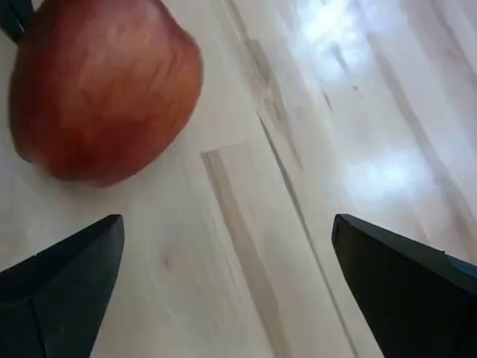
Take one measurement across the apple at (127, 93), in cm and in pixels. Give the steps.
Actual size ≈ 6.7 cm
Endpoints: (10, 93), (200, 93)
Apparent size = 200 - 10 = 190 px
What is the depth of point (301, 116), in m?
0.203
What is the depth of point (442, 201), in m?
0.223
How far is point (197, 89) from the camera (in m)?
0.121
